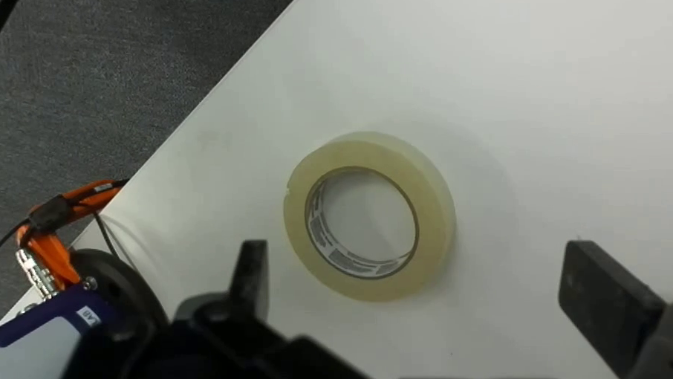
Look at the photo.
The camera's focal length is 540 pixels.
| dist the spot at (207, 203) to the masking tape seen at (360, 154) | 148 millimetres |
| estimated 3D distance, the spot at (576, 284) to the spot at (114, 60) | 1441 millimetres |
| the spot at (257, 289)–the spot at (147, 230) distance | 382 millimetres |
| far object the masking tape seen at (360, 154) vs the spot at (576, 284) | the masking tape seen at (360, 154) |
| the spot at (257, 289)/the spot at (362, 95) farther from lens | the spot at (362, 95) |
| the spot at (114, 60) vs the spot at (207, 203) nearer camera | the spot at (207, 203) |
| dist the spot at (362, 95) to the spot at (301, 143) | 60 millimetres |
